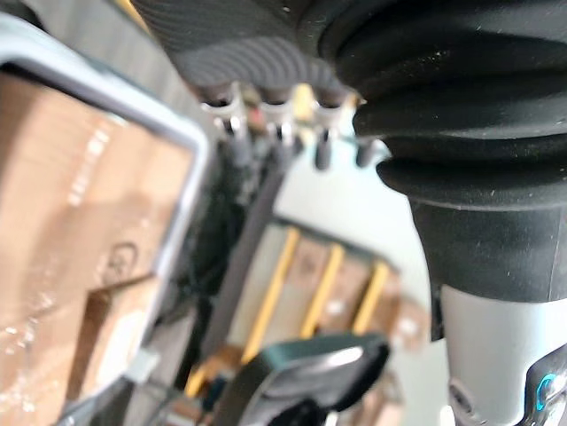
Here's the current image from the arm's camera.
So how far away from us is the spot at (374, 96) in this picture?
2.6 inches
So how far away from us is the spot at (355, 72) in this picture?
2.5 inches
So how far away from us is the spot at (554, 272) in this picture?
2.7 inches
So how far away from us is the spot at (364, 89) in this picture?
2.6 inches
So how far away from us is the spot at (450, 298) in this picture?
3.5 inches
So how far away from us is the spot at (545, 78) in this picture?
1.7 inches
